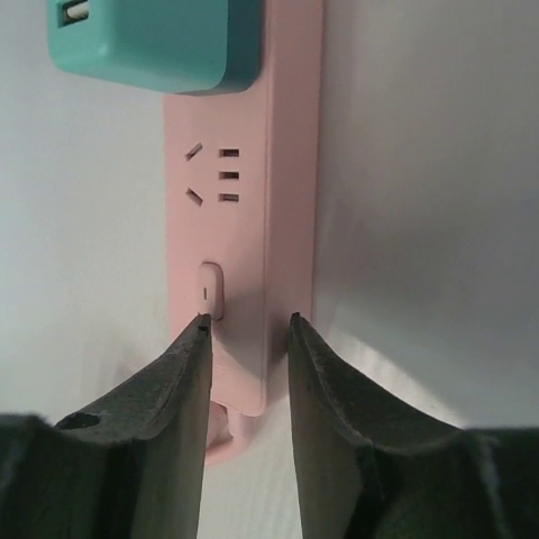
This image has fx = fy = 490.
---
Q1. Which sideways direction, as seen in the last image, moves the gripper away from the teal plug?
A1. Right.

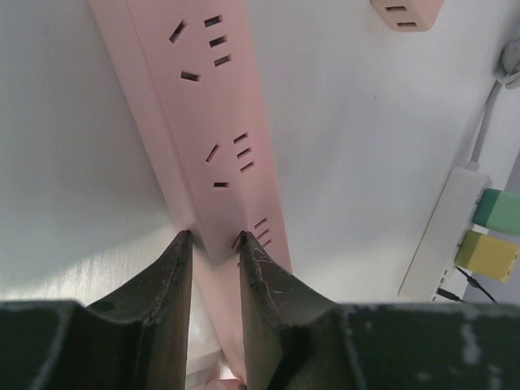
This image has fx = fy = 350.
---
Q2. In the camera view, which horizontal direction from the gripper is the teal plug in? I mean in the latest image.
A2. Right.

